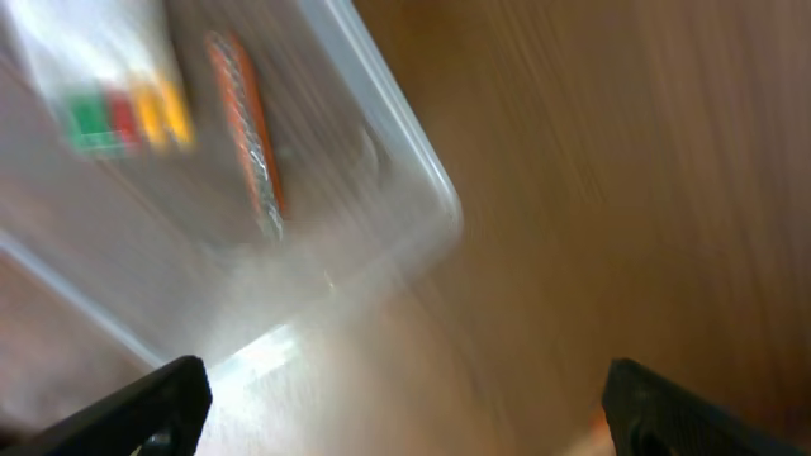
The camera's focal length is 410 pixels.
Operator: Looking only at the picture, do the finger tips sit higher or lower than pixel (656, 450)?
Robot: Higher.
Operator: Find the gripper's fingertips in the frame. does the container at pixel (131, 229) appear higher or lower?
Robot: Higher.
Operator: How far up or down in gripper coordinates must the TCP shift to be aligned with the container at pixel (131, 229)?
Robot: 4.7 centimetres down.
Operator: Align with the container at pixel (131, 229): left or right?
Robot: Left.
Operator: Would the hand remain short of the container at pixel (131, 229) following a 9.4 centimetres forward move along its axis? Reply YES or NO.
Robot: YES.
